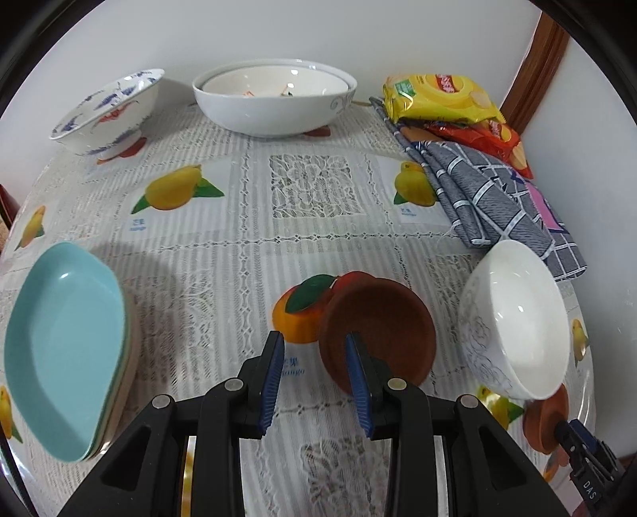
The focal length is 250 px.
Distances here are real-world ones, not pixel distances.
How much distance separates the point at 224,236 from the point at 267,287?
0.179 feet

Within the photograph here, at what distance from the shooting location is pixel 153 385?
12.2 centimetres

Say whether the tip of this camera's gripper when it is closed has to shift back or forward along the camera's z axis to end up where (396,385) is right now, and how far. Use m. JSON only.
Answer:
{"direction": "back", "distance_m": 0.055}

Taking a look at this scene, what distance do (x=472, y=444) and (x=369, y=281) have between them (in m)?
0.11

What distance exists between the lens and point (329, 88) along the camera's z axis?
10.08 inches

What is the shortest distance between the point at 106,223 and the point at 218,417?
0.22 meters

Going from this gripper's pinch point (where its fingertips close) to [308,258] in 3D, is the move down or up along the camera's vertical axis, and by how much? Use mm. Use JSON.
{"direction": "up", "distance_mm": 48}

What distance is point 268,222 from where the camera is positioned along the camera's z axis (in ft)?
0.62

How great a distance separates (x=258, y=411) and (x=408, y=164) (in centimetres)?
27.8

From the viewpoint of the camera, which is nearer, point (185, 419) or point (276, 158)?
point (185, 419)

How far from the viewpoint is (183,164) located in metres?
0.21

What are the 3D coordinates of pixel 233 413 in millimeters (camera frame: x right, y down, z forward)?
(-26, 44, 67)

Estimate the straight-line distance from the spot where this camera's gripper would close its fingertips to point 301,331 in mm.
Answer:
25

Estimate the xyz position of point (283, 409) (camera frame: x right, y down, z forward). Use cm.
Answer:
(-1.8, 7.9, 13.0)

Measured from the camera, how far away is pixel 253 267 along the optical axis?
0.17 metres

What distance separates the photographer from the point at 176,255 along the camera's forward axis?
0.16 m

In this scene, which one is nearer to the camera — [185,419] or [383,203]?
[185,419]

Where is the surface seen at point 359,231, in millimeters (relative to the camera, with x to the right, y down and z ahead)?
(37, -37, 198)

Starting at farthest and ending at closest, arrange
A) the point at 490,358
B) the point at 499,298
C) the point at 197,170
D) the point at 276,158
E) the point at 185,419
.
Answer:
the point at 276,158 → the point at 197,170 → the point at 499,298 → the point at 490,358 → the point at 185,419

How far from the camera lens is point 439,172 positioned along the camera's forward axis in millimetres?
221

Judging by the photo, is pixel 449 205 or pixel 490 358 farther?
pixel 449 205

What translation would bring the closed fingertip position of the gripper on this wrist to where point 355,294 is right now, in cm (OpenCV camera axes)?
(2.4, -2.5, 1.1)

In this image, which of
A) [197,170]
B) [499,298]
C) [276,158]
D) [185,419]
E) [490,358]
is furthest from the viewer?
[276,158]

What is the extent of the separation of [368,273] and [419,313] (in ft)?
0.18

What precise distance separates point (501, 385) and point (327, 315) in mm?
121

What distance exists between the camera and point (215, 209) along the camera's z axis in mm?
187

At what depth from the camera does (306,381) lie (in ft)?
0.46
